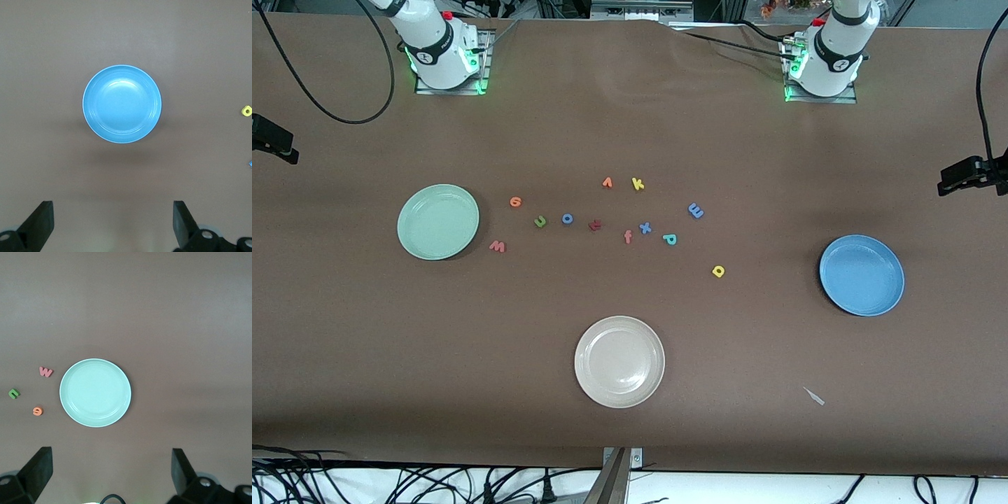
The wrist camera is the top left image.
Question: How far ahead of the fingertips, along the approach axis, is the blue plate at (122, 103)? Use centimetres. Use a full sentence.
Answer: Ignoring sideways offset, the blue plate at (122, 103) is ahead of the fingertips along the gripper's pointing direction by 37.2 cm.

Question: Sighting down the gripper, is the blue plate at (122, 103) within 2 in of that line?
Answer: No

